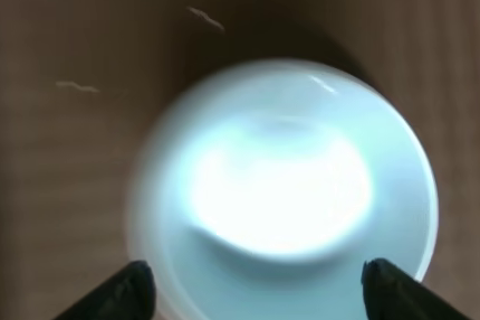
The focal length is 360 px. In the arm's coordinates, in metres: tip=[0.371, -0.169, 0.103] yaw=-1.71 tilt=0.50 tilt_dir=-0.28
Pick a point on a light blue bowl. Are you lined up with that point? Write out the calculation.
Light blue bowl: pixel (282, 193)
Going straight down, the gripper lands at: (238, 218)
Gap right in the image ≈ 0.024 m
Gap up in the image ≈ 0.015 m
Image right, in the arm's axes = (cos(yaw), sin(yaw)) = (cos(-1.71), sin(-1.71)) = (-0.139, -0.990)
Image up, in the arm's axes = (-sin(yaw), cos(yaw)) = (0.990, -0.139)
Move = gap right · image right + gap up · image up = 0.024 · (-0.139, -0.990) + 0.015 · (0.990, -0.139) = (0.012, -0.026) m
New position = tip + move = (0.371, -0.169) + (0.012, -0.026) = (0.383, -0.195) m
Length of the move = √(0.012² + (-0.026)²) = 0.029 m
Lined up (within 0.02 m)? 0.029 ≥ 0.02, so no
